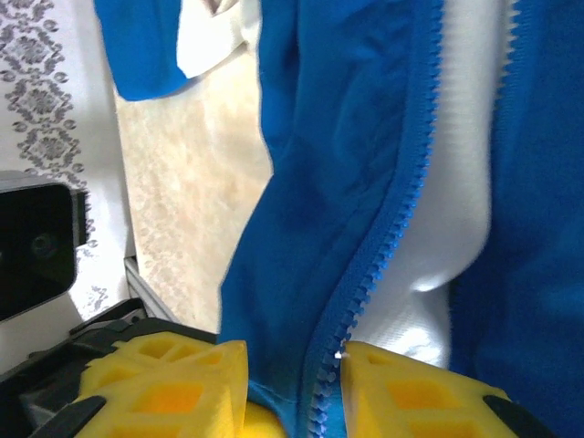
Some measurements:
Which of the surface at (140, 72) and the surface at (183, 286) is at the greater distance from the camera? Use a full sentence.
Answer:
Of the two, the surface at (140, 72) and the surface at (183, 286), the farther is the surface at (183, 286).
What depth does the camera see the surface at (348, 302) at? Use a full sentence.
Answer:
Measured from the camera, the surface at (348, 302) is 0.093 meters away.
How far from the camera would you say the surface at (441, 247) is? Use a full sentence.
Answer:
By my estimate, the surface at (441, 247) is 0.110 meters from the camera.
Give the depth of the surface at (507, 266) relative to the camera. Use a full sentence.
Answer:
The picture puts the surface at (507, 266) at a depth of 0.115 meters.
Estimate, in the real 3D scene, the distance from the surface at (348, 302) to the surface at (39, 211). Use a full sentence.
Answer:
Taking depth into account, the surface at (348, 302) and the surface at (39, 211) are 0.106 meters apart.
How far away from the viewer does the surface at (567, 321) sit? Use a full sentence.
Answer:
In camera coordinates, the surface at (567, 321) has a depth of 0.101 meters.
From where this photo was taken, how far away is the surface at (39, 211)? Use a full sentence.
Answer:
The depth of the surface at (39, 211) is 0.119 meters.
